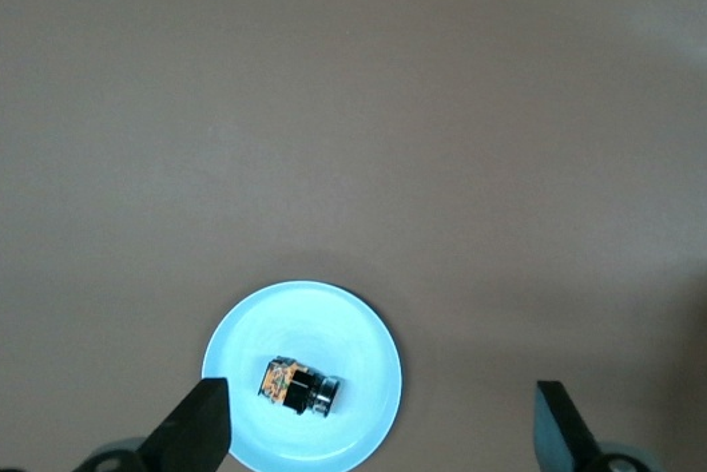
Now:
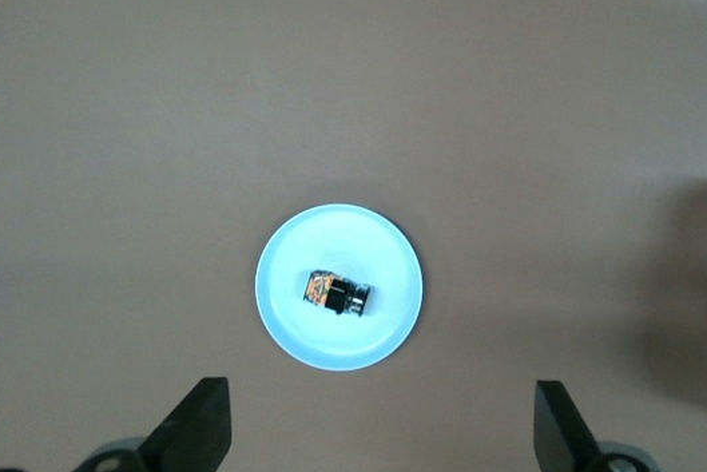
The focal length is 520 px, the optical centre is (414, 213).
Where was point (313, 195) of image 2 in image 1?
[278, 268]
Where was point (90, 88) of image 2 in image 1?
[24, 133]
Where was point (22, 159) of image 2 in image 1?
out of view
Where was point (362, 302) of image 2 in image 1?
[329, 400]
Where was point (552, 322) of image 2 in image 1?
hidden
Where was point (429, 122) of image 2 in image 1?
[417, 188]
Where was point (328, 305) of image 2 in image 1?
[287, 403]
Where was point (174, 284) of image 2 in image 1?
[106, 367]
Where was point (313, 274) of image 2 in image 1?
[272, 364]
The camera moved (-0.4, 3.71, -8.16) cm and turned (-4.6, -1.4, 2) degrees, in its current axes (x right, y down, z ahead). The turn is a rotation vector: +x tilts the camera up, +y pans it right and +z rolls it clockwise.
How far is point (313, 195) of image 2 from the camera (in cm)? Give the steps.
Same point in image 1: (278, 268)
Lens distortion: small
Without the rotation = (278, 268) rotated by (4.6, 1.4, -2) degrees = (293, 230)
Disparity in y = 230 - 195 = 35 px
Pixels from centre = 230 - 213 = 17 px
Depth = (focal length * move down - pixels from centre * move ahead) / disparity = (520 * 3.71 - 17 * (-8.16)) / 35 = (1929.2 - (-138.72)) / 35 = 2067.92 / 35 = 59.1 cm
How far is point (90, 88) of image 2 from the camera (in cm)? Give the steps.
Same point in image 1: (24, 133)
Lens distortion: small
Without the rotation = (24, 133) rotated by (4.6, 1.4, -2) degrees = (35, 105)
Disparity in x = 35 - 90 = -55 px
Pixels from centre = 35 - 414 = -379 px
Depth = (focal length * move right - pixels from centre * move ahead) / disparity = (520 * (-0.4) - (-379) * (-8.16)) / (-55) = (-208 - 3092.64) / (-55) = -3300.64 / (-55) = 60.0 cm
